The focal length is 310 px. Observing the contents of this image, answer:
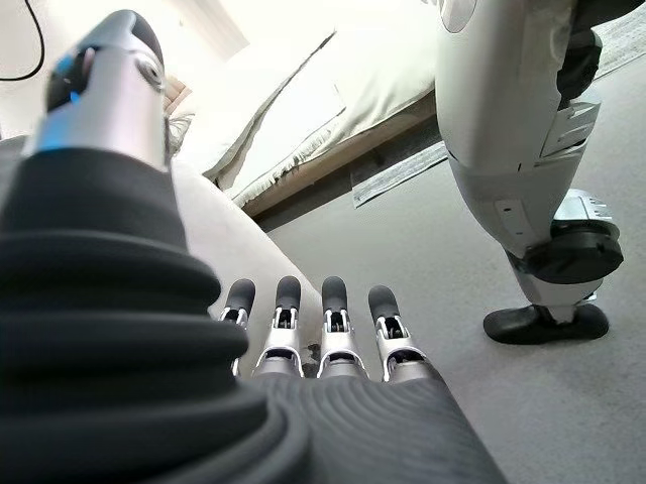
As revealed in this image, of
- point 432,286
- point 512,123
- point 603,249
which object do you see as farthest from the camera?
point 432,286

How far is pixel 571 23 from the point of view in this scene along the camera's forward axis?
147mm

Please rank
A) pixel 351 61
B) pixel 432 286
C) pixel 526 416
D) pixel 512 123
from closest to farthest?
pixel 512 123 < pixel 526 416 < pixel 432 286 < pixel 351 61

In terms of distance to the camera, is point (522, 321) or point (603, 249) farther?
point (522, 321)

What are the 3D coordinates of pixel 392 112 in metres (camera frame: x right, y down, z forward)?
(0.279, -0.342, 0.970)

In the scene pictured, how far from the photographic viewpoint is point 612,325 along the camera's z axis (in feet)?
1.71

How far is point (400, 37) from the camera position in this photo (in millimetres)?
940

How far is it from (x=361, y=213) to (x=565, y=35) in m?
0.97

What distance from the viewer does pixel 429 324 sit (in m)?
0.72

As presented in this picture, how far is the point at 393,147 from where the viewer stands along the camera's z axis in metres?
1.14

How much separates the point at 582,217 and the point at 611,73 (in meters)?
0.78

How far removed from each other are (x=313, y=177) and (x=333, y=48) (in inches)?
17.57

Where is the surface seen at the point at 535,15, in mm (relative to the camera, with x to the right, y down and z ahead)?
(108, -96, 147)

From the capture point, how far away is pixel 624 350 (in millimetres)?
493

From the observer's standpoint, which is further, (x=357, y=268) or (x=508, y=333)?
(x=357, y=268)

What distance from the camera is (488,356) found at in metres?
0.61

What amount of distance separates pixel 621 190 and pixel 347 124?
683 mm

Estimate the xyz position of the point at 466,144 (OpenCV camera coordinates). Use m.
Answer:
(0.117, -0.056, 0.224)

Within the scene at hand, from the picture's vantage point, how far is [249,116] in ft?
4.00

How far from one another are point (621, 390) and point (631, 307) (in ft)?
0.46

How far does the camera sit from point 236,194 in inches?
52.56

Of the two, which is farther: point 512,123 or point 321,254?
point 321,254

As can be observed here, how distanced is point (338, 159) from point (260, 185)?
33.5 cm
